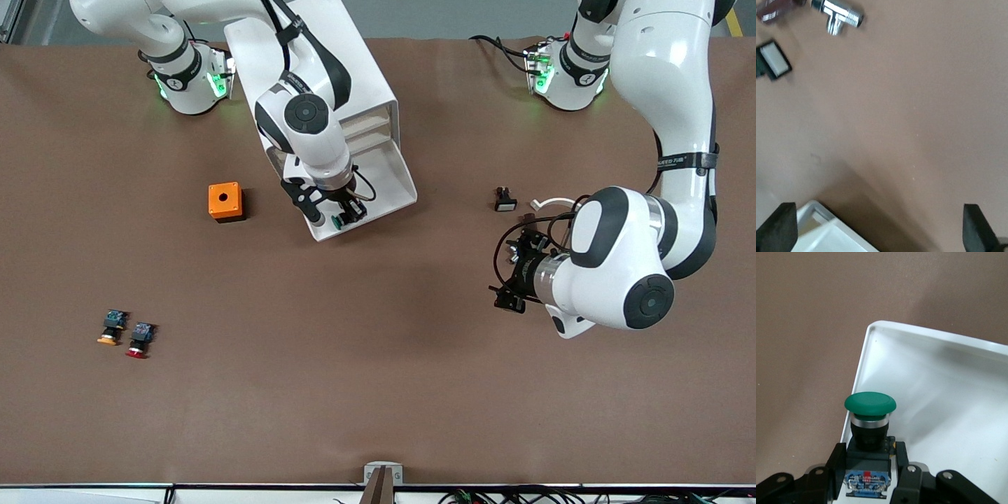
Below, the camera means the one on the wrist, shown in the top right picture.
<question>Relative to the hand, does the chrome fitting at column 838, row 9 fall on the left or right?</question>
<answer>left</answer>
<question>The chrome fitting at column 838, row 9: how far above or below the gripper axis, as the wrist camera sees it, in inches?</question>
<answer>6.4in up</answer>
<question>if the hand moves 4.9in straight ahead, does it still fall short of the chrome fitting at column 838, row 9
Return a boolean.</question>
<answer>true</answer>
